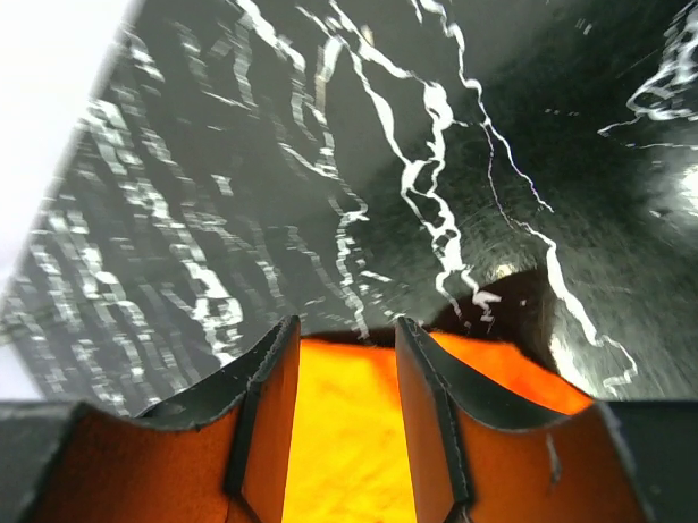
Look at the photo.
Distance from camera: which is greater, pixel (234, 332) or pixel (448, 49)?

Pixel (234, 332)

How far does the camera sit from pixel (461, 155) (cm)?

About 20.6cm

4cm: is pixel (482, 397) farther than that from the camera?

Yes

From where this photo was taken, how far away is pixel (539, 145) (cm)?

About 18.6cm

Looking at this photo, what's the depth of pixel (59, 351) (cm)?

About 57.0cm

Please report the distance between the lens and pixel (530, 182). In cm, please.

About 19.3cm

